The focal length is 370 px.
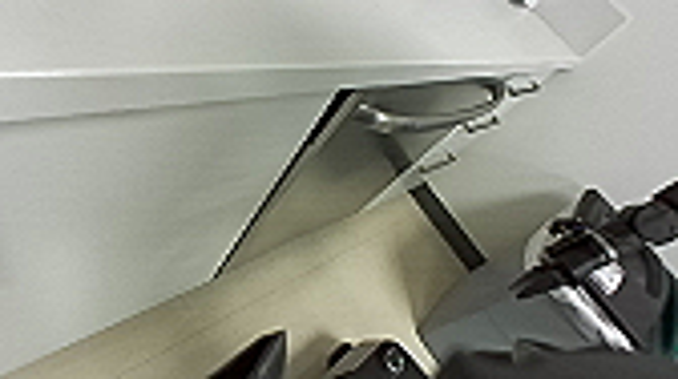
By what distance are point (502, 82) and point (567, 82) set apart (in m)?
0.571

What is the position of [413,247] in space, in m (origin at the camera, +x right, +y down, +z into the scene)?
(0.340, 0.266, 1.661)

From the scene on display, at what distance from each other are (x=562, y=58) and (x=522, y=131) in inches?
15.11

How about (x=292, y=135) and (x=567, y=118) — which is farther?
(x=567, y=118)

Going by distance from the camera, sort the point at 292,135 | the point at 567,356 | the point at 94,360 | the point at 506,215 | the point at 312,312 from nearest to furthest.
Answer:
the point at 567,356 < the point at 292,135 < the point at 94,360 < the point at 312,312 < the point at 506,215

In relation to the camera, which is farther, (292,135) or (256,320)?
(256,320)

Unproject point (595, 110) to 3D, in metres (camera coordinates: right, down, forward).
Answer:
(0.876, -0.269, 1.248)

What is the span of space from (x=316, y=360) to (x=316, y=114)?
871mm

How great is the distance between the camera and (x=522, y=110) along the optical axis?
1.398 m

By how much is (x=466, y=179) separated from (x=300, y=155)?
1209 mm

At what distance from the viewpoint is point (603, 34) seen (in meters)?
1.153

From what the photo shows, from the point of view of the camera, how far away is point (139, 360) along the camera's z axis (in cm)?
90.4

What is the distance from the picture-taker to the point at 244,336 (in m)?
1.057

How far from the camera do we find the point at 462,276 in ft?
5.629

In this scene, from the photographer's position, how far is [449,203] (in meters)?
1.737

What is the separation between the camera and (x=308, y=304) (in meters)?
1.226

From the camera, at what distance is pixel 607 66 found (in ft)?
3.901
